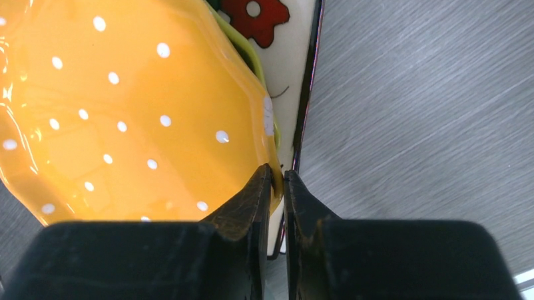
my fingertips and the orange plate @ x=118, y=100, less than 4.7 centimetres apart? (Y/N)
N

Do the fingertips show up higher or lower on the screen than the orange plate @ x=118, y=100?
lower

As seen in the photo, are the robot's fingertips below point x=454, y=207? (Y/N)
N

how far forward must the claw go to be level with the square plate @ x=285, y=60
6.3 centimetres

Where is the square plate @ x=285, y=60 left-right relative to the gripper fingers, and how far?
right by 0.4 centimetres

